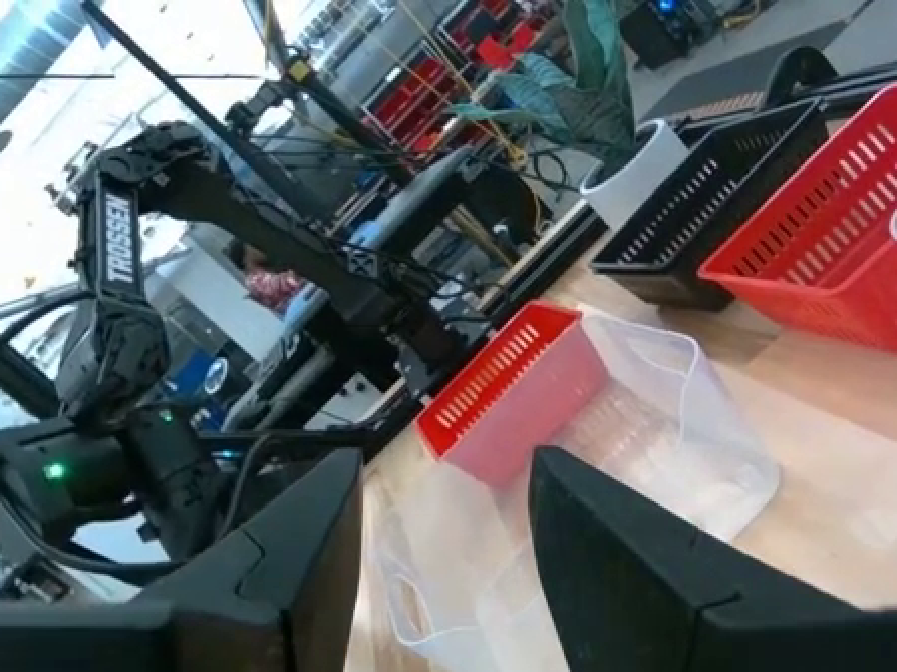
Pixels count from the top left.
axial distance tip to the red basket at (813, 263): 0.288 m
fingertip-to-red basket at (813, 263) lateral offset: right by 0.245 m
